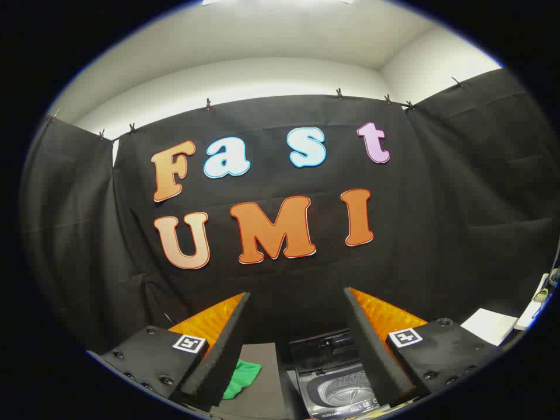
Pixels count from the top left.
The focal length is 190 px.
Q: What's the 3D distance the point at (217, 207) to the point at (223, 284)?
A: ~46.6 cm.
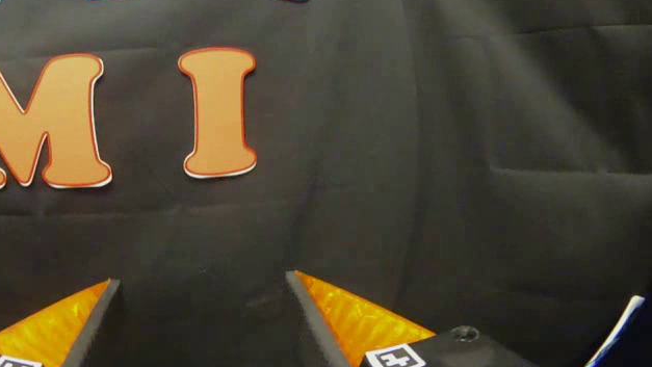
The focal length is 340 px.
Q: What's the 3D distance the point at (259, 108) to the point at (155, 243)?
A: ~44.6 cm.
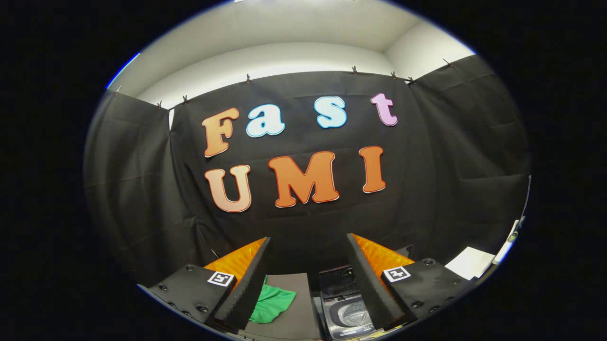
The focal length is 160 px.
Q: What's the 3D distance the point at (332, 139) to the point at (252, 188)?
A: ~59.3 cm.
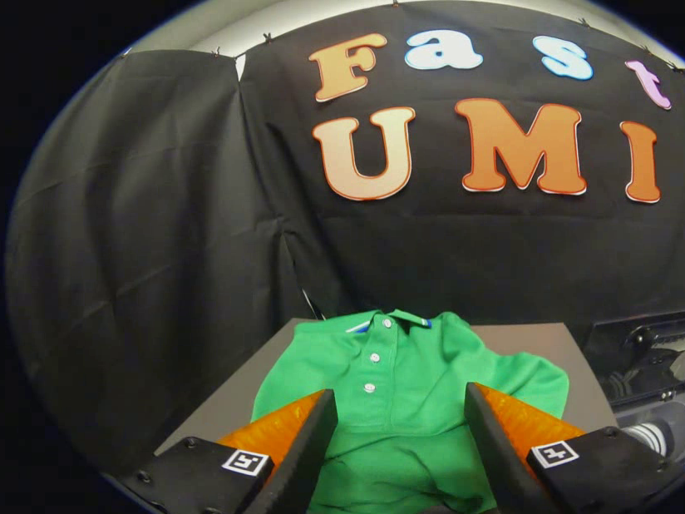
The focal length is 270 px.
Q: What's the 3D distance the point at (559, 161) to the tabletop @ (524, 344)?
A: ~68.6 cm.
